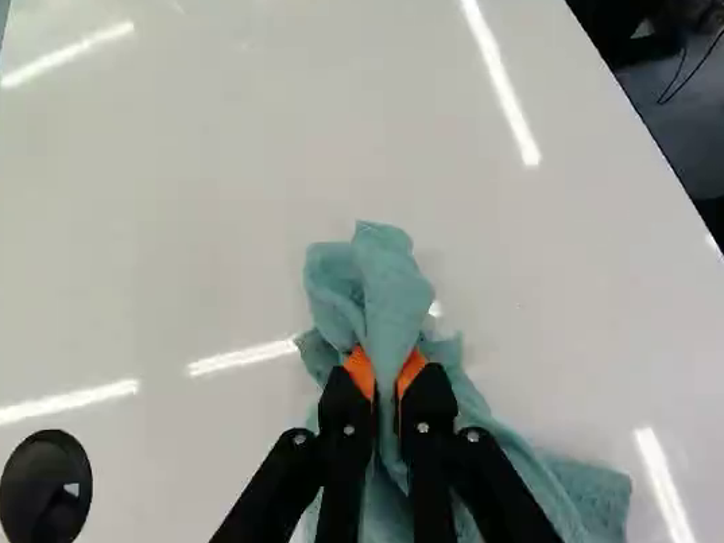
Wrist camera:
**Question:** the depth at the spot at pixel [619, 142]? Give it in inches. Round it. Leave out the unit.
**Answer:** 9

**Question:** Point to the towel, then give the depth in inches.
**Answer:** [374, 287], 6 inches

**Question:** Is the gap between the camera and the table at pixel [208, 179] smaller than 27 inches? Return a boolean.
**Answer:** True

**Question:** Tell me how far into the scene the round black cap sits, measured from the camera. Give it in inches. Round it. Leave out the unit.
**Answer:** 8

